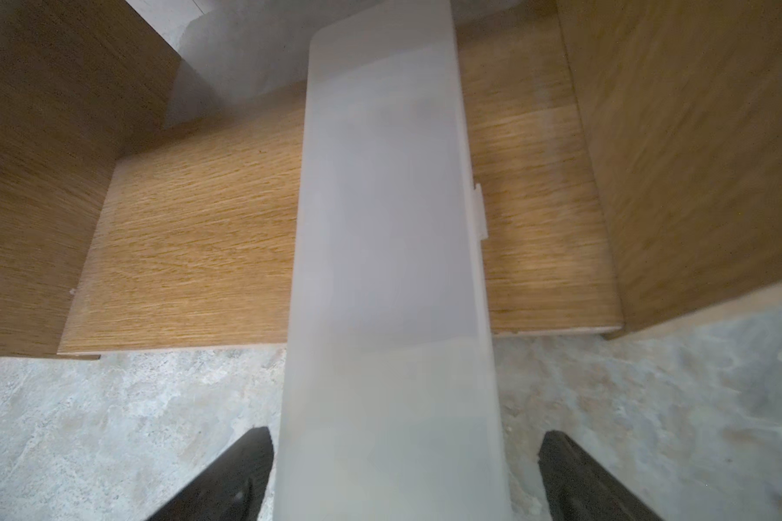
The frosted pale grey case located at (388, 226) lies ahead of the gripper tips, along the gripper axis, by 4 centimetres.
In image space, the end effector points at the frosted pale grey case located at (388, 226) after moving up.
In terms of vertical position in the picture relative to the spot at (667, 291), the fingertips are further down.
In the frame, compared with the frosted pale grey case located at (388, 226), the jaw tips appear lower.
